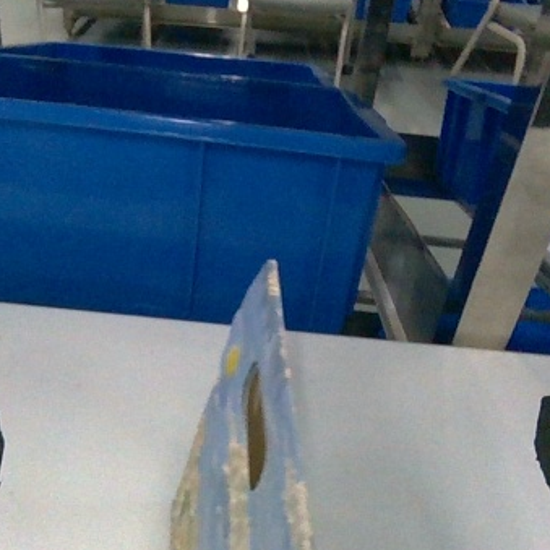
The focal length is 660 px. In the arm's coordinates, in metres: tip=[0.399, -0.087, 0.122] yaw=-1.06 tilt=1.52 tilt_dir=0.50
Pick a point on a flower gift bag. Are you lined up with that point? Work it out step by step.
Flower gift bag: pixel (244, 524)
Spot straight below the gripper: below the picture
Gap right in the picture ≈ 0.006 m
Gap up in the picture ≈ 0.048 m
Picture right, in the arm's axes = (cos(yaw), sin(yaw)) = (cos(-1.06), sin(-1.06)) = (0.489, -0.872)
Picture up, in the arm's axes = (-sin(yaw), cos(yaw)) = (0.872, 0.489)
Move = gap right × picture right + gap up × picture up = 0.006 × (0.489, -0.872) + 0.048 × (0.872, 0.489) = (0.045, 0.018) m
Goal = tip + move = (0.399, -0.087) + (0.045, 0.018) = (0.444, -0.069) m
Distance to move = √(0.045² + 0.018²) = 0.048 m
Lined up (within 0.02 m)? 0.048 ≥ 0.02, so no
